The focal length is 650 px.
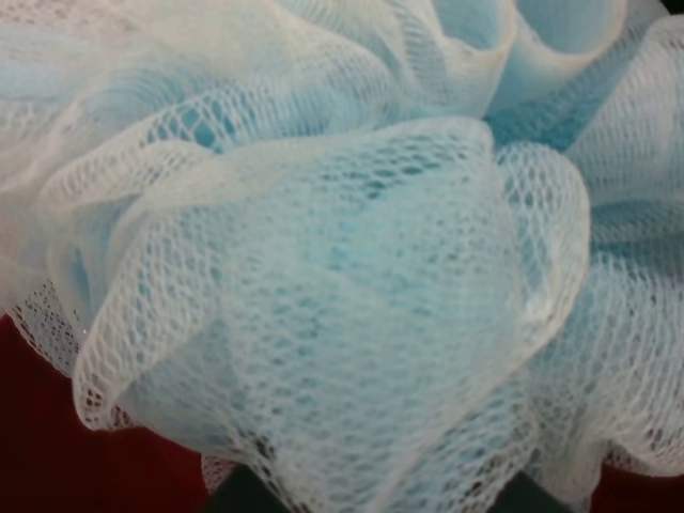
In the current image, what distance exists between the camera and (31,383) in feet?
1.388

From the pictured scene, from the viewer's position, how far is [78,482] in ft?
1.236

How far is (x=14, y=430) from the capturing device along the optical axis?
40.2cm

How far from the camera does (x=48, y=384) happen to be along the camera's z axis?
421 mm

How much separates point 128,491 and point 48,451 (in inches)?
2.40

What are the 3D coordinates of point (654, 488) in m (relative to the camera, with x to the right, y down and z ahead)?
(0.158, 0.118, 0.336)

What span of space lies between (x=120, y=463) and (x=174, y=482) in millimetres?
37

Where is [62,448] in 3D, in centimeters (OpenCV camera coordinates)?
(-16.8, 11.3, 39.0)

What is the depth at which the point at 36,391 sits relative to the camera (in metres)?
0.418

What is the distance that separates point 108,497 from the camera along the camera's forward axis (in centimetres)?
36.9

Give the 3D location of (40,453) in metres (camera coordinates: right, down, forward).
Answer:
(-0.181, 0.116, 0.390)

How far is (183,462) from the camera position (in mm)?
375

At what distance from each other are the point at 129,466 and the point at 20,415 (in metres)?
0.086

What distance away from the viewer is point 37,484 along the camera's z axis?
14.99 inches

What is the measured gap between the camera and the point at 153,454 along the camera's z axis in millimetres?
380
